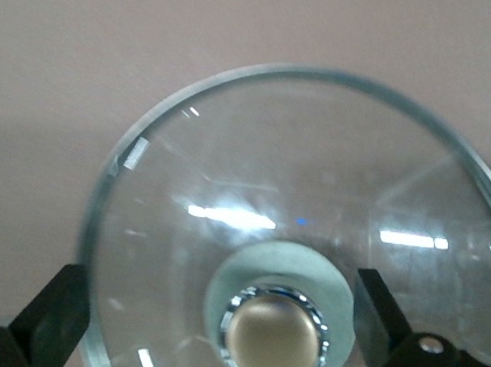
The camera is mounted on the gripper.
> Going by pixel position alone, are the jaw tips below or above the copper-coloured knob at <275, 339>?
Above.
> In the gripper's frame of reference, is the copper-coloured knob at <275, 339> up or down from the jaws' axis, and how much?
26mm down.
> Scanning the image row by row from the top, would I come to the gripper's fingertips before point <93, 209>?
No.
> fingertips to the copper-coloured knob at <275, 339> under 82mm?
Yes.
